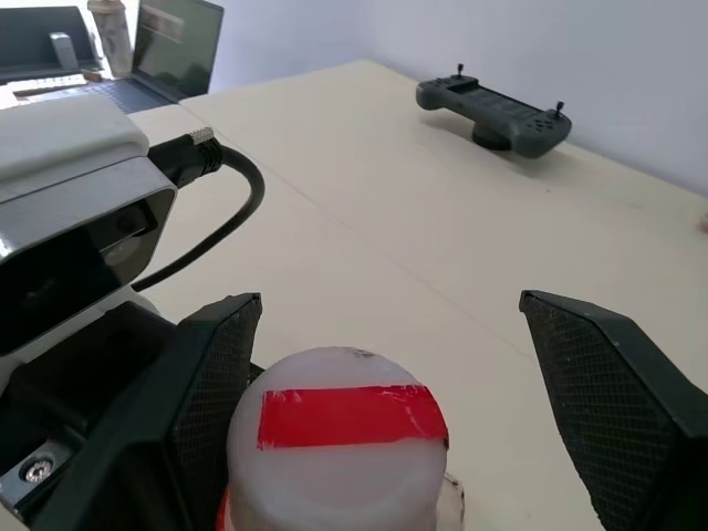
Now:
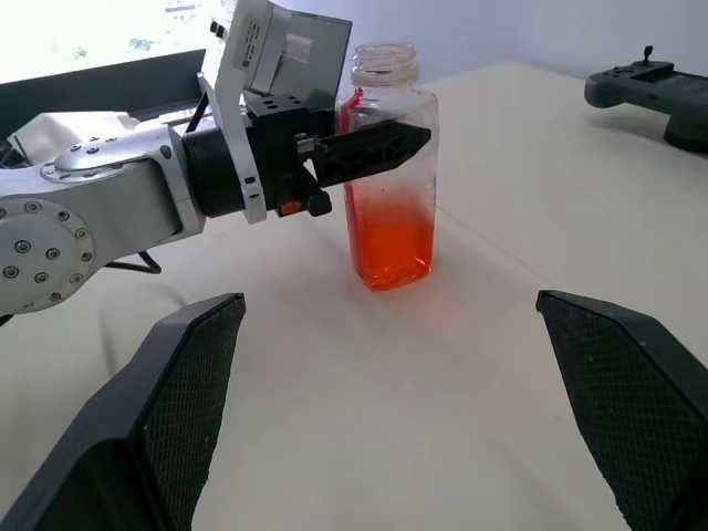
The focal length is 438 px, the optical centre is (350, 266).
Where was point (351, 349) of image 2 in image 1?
[210, 301]
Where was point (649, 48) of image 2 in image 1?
[461, 65]
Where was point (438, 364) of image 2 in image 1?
[279, 309]
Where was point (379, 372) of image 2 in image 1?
hidden
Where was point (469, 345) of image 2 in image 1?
[303, 295]
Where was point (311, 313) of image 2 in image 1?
[177, 276]
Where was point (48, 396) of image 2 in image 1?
out of view
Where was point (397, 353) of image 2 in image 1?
hidden
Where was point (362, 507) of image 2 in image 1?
hidden
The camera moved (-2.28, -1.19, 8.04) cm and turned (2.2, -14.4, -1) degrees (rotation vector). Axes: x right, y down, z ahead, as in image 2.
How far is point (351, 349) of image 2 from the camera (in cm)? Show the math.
In image 1: (210, 301)
Lens distortion: small
With the camera's turn undone = (210, 301) rotated by (-2.2, 14.4, 1) degrees = (324, 315)
Shift in y = 315 - 349 = -34 px
Pixels from centre = 315 - 266 = 49 px
Depth = (focal length × move down - pixels from centre × move ahead) / shift = (438 × (-1.19) - 49 × 8.04) / (-34) = (-521.22 - 393.96) / (-34) = -915.18 / (-34) = 26.9 cm
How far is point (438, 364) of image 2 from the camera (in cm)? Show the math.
In image 1: (279, 309)
Lens distortion: small
With the camera's turn undone = (279, 309) rotated by (-2.2, 14.4, 1) degrees = (389, 325)
Shift in x = 389 - 438 = -49 px
Pixels from centre = 389 - 350 = 39 px
Depth = (focal length × move right - pixels from centre × move ahead) / shift = (438 × (-2.28) - 39 × 8.04) / (-49) = (-998.64 - 313.56) / (-49) = -1312.2 / (-49) = 26.8 cm
